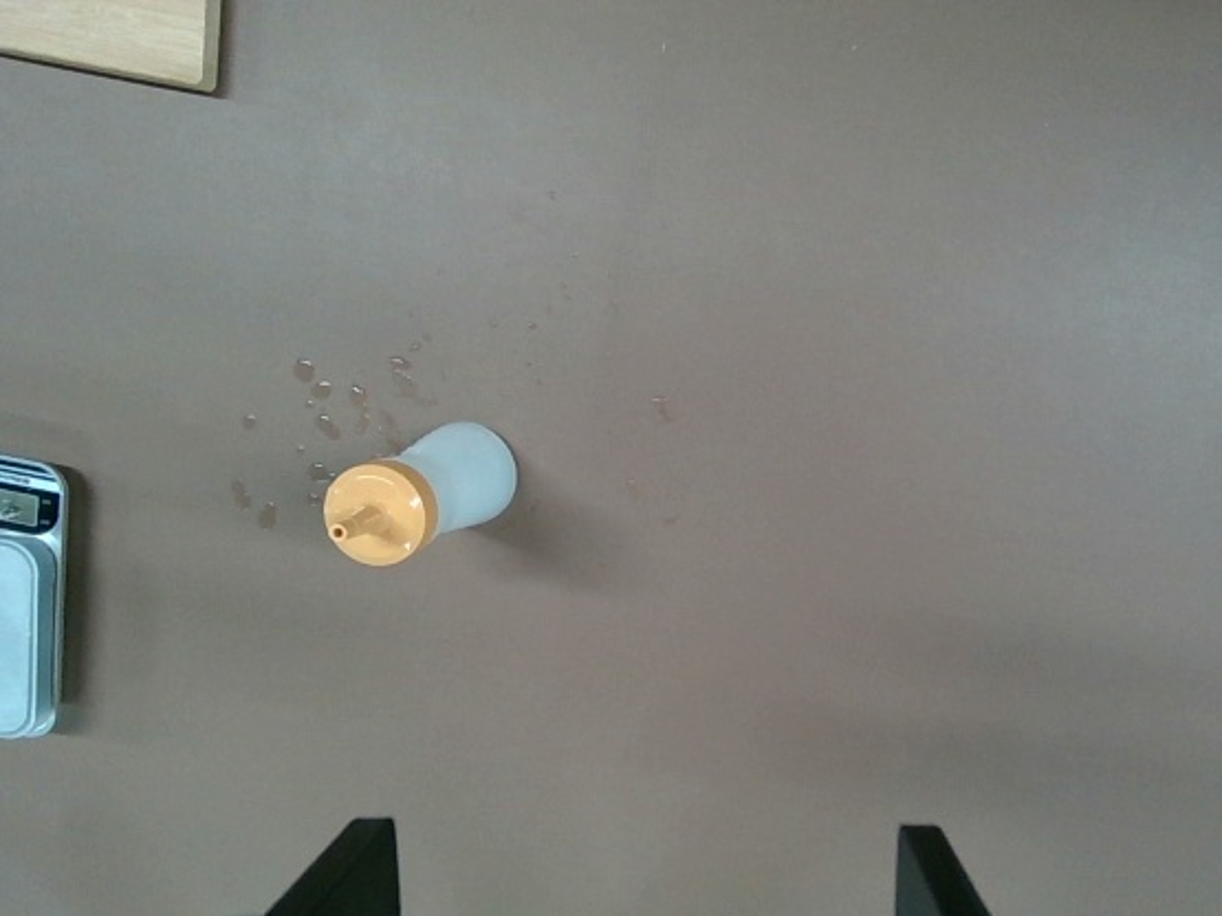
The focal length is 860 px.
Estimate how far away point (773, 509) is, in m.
0.591
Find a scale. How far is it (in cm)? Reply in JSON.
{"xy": [31, 485], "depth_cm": 57.7}
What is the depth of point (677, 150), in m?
0.544
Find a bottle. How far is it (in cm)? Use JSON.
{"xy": [452, 483], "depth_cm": 48.1}
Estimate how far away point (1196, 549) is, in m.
0.589
